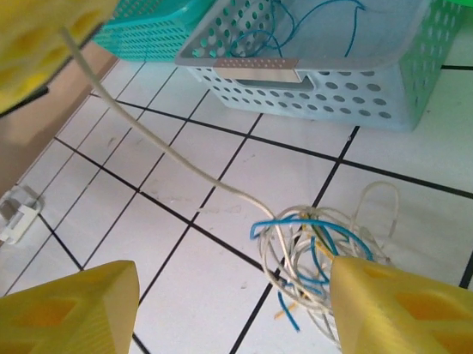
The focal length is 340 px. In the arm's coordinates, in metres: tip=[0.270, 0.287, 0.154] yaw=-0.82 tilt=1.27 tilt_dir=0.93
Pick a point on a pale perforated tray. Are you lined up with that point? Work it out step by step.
Pale perforated tray: at (336, 71)
Spot straight below the gripper: (232, 276)
Offset right in the picture ≈ 0.044 m
Offset up in the picture ≈ 0.132 m
Picture right, in the arm's axes = (cos(yaw), sin(yaw)) = (cos(-0.82), sin(-0.82)) = (0.682, -0.731)
Picture up, in the arm's axes = (-sin(yaw), cos(yaw)) = (0.731, 0.682)
Move = offset right × picture right + offset up × picture up = 0.044 × (0.682, -0.731) + 0.132 × (0.731, 0.682) = (0.127, 0.058) m
New position = tip + move = (0.270, 0.287) + (0.127, 0.058) = (0.397, 0.345) m
Distance to move = √(0.127² + 0.058²) = 0.140 m
Lined up (within 0.02 m)? 0.140 ≥ 0.02, so no
